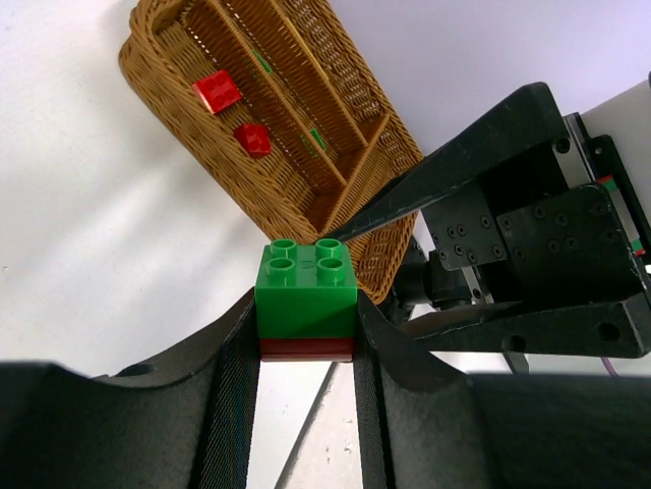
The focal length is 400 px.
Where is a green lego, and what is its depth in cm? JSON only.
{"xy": [306, 285], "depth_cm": 12.1}
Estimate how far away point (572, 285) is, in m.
0.15
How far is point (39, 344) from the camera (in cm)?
28.7
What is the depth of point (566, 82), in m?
0.58
